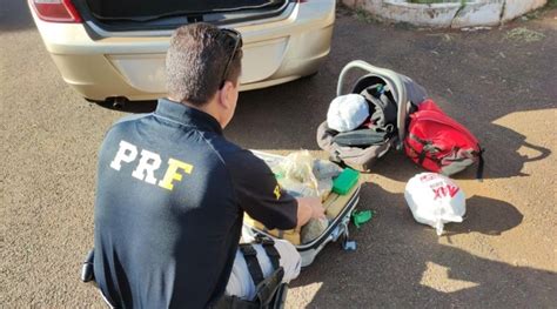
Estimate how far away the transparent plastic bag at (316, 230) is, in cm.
263.7
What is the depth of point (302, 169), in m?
2.861
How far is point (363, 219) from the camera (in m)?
2.967
